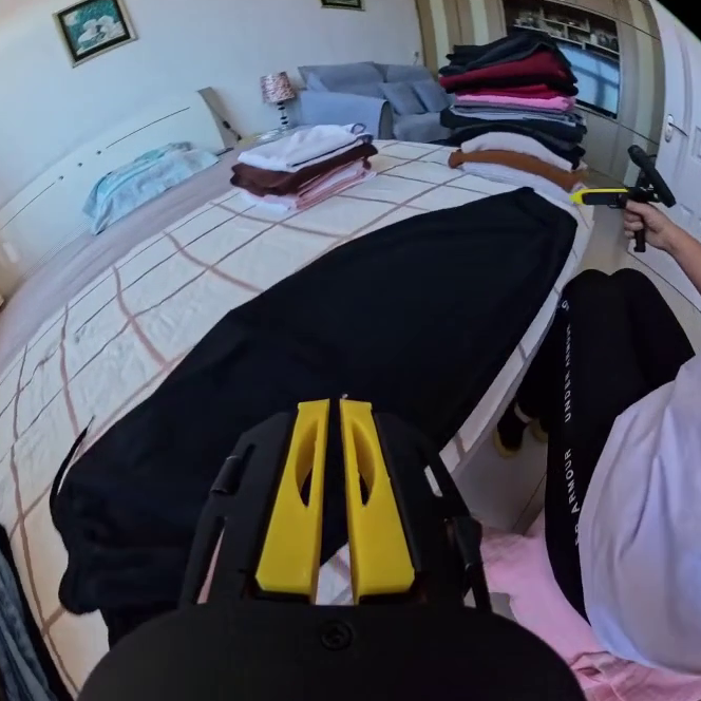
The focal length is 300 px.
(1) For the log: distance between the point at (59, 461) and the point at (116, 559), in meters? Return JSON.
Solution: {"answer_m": 0.267}
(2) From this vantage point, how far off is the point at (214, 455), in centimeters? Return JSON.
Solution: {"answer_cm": 25.9}
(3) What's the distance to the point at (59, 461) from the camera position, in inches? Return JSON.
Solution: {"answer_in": 11.8}
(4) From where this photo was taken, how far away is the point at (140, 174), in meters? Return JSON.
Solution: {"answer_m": 1.274}
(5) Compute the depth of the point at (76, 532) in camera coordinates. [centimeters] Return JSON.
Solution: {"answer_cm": 19.1}
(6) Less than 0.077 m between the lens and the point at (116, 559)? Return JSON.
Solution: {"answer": false}
